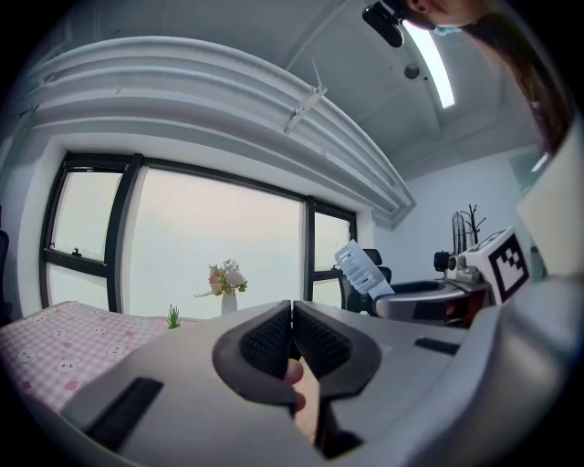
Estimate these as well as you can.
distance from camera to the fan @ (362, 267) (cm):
15.0
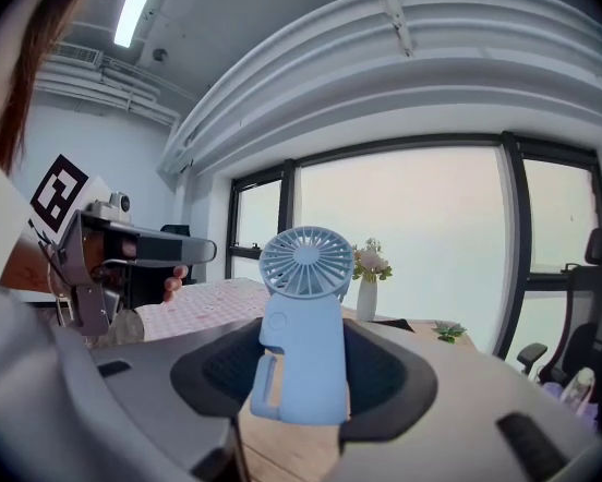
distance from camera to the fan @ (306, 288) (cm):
10.1
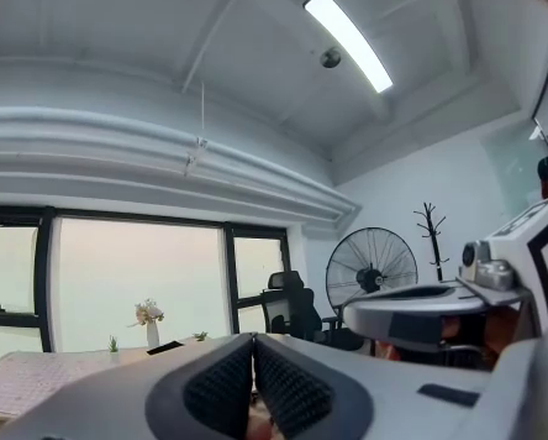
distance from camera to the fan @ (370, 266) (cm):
134.3
